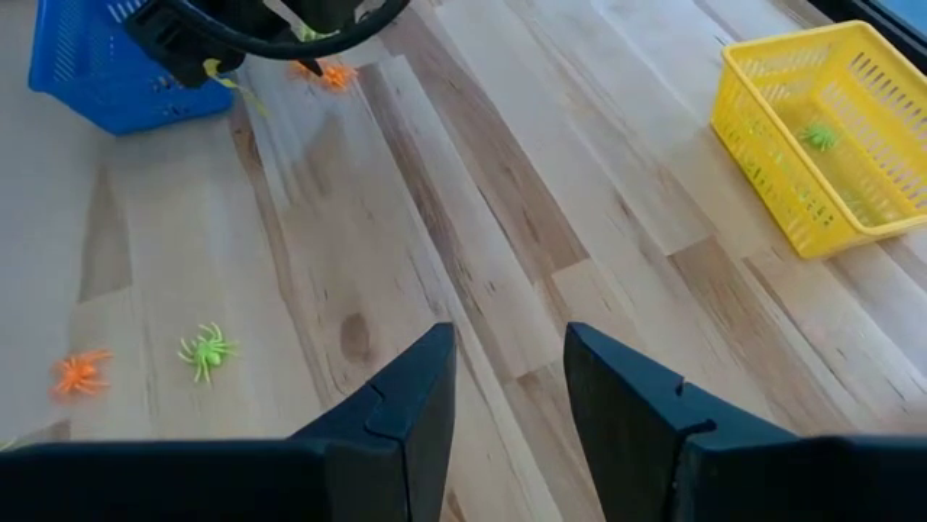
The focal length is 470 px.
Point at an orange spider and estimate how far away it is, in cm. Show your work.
Location: (78, 371)
Opposite edges: (80, 353), (82, 391)
Size in pixels = sqrt((82 - 80)^2 + (391 - 353)^2) = 38 px
Actual size: about 2.2 cm
Distance from the camera = focal length * actual size / size in pixels = 470 * 2.2 / 38 = 27.2 cm
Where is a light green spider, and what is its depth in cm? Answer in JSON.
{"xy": [819, 135], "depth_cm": 34.1}
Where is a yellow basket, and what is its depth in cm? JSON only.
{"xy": [826, 77], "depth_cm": 34.3}
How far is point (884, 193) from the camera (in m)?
0.316
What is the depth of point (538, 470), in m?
0.241
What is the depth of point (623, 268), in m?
0.296
